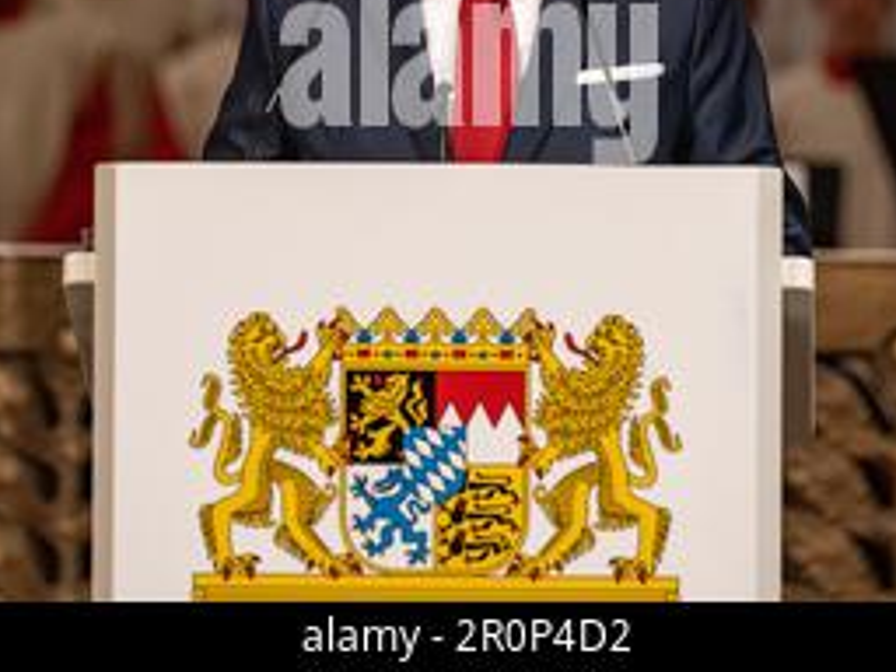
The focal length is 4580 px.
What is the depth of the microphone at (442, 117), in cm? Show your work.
Opposite edges: (444, 82), (443, 162)
Real span parallel to the image plane: about 9.6 cm
Span in the image = sqrt((444 - 443)^2 + (162 - 82)^2) = 80 px
Depth = focal length * real span / span in the image = 4580 * 9.6 / 80 = 549.6 cm
